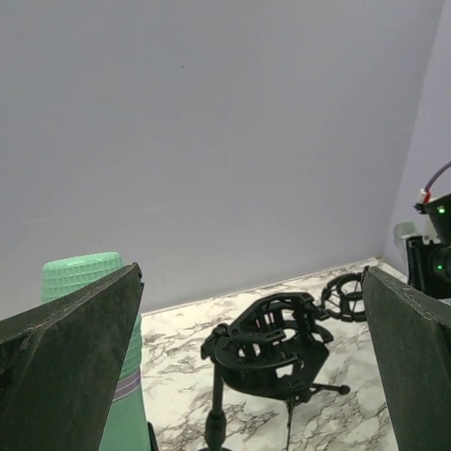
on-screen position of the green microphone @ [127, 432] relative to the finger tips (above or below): below
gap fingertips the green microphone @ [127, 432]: 11.4 cm
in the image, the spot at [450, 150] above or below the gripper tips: above
